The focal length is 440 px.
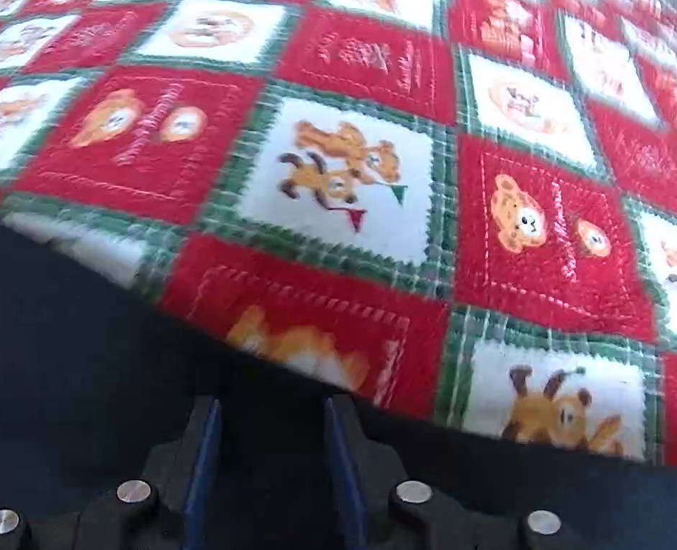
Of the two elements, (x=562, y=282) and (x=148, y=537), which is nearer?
(x=148, y=537)

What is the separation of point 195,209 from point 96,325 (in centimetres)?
6.0

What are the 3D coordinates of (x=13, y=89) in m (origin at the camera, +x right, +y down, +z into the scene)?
(-0.199, -0.123, 0.204)

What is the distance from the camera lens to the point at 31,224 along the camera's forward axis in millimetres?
149

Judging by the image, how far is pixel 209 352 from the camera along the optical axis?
0.123 metres

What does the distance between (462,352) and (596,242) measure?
0.310ft

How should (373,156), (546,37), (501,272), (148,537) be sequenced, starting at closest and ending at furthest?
(148,537) < (501,272) < (373,156) < (546,37)

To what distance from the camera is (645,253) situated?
17.9cm

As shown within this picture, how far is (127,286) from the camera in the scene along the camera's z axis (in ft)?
0.462

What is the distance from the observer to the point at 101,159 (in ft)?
0.554

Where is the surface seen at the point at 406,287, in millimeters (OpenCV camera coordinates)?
(24, 4, 152)

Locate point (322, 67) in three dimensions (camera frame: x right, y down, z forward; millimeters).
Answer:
(-5, -111, 218)

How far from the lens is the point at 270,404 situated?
117 millimetres

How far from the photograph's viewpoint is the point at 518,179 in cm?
19.2

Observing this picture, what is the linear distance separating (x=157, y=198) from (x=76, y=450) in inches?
3.94

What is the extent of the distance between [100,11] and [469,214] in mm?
306

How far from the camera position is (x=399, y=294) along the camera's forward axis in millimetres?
150

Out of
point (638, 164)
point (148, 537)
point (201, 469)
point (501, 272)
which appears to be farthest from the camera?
point (638, 164)

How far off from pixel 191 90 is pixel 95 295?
123 mm

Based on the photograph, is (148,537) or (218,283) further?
(218,283)

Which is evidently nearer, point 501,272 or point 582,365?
point 582,365

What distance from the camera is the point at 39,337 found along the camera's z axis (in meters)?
0.114

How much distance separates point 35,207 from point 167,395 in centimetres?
10.9
